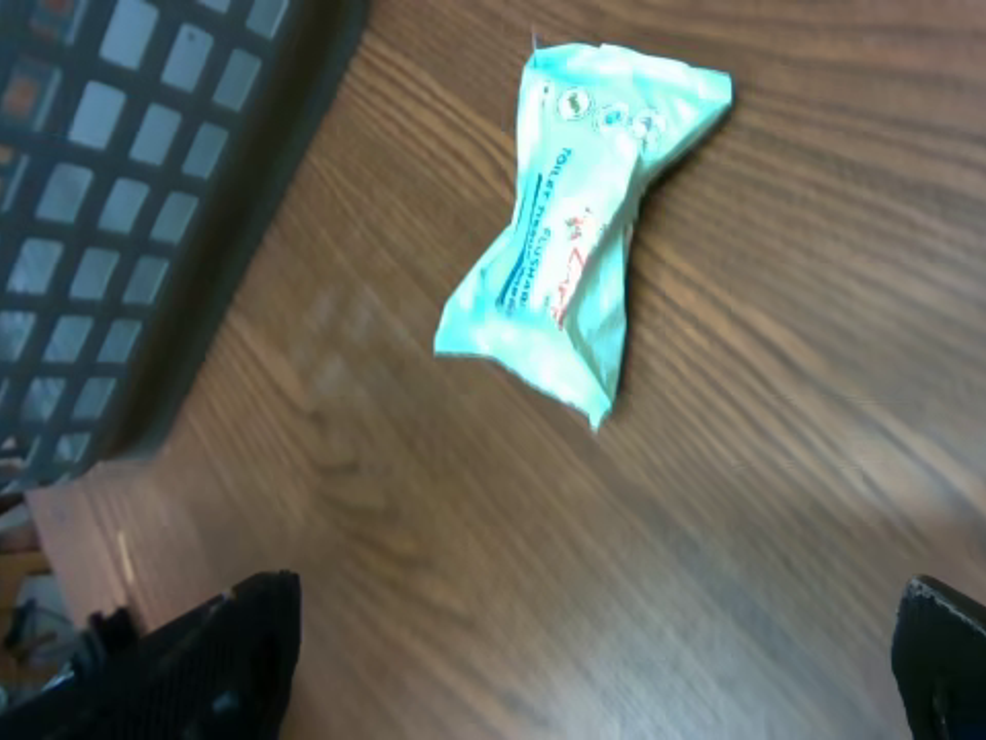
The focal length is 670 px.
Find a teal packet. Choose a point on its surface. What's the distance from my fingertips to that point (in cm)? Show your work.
Where the fingertips would meet: pixel (592, 611), depth ~ 9.5 cm
Teal packet: pixel (621, 105), depth ~ 22.4 cm
Ahead = object depth - fingertip depth = 22.4 - 9.5 = 12.9 cm
Right of the fingertips ~ 1.0 cm
Down from the fingertips ~ -12.3 cm
Straight-line distance = sqrt(ahead**2 + right**2 + down**2) = sqrt(12.9**2 + 1.0**2 + (-12.3)**2) = 17.9 cm
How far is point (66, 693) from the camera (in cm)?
6.1
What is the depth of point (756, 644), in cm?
21.0
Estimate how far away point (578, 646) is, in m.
0.243
